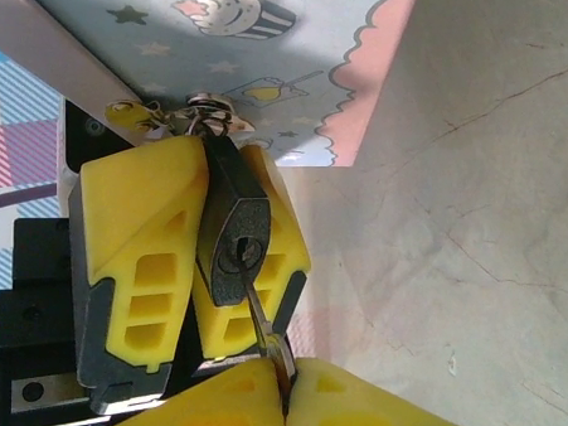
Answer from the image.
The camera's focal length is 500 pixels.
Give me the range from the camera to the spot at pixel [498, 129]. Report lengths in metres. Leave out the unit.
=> 0.142
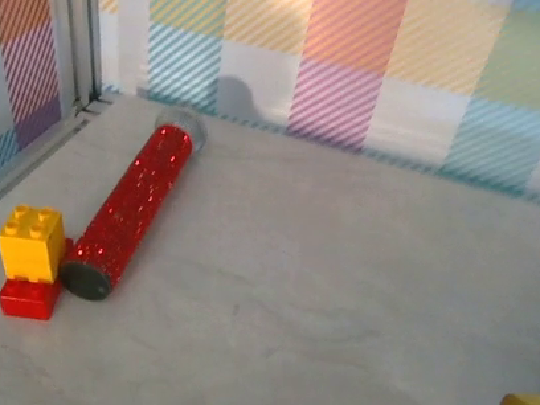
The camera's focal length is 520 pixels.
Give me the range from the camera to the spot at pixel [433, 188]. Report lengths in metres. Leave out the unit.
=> 0.534
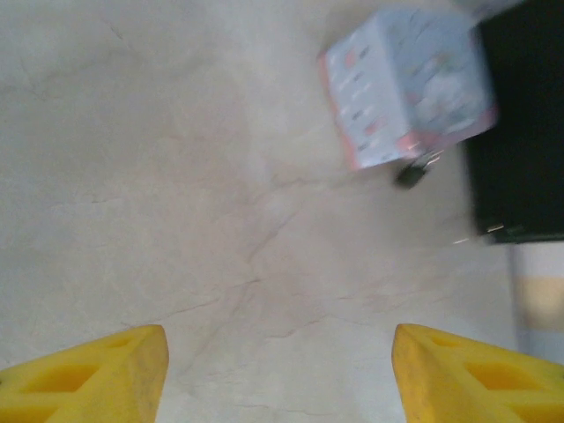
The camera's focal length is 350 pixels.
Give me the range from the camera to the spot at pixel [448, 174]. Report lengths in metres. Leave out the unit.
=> 0.464
